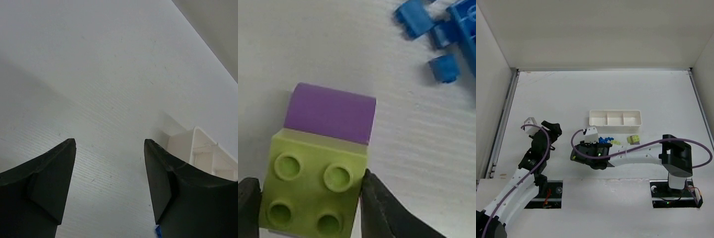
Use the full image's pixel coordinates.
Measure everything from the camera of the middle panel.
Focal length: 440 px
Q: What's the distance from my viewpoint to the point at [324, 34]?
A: 195 mm
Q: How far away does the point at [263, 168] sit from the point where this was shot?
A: 200 mm
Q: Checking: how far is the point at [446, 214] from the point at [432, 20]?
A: 89 mm
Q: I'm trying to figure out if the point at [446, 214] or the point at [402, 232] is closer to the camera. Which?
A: The point at [402, 232]
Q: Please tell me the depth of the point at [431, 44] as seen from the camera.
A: 197 mm
